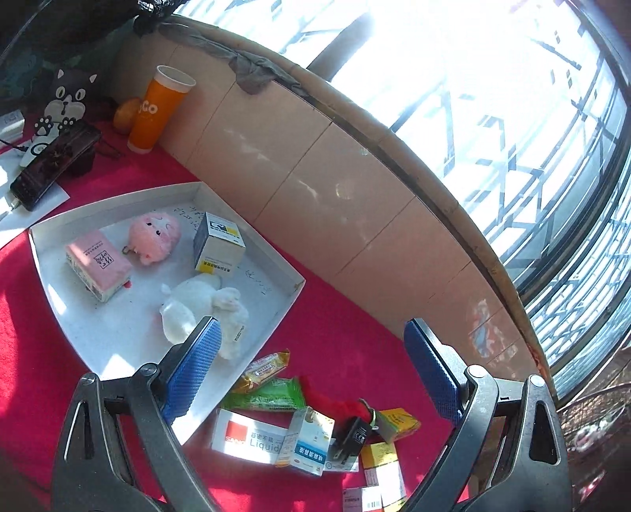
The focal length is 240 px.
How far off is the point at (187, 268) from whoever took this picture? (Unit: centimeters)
Around 28.9 centimeters
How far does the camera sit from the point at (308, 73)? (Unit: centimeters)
Around 35.5 centimeters
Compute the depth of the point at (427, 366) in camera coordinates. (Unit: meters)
Around 0.081 meters
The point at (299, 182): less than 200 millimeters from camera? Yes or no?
No
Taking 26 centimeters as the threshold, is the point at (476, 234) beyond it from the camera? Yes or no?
Yes
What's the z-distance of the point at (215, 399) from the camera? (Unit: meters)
Around 0.171 meters
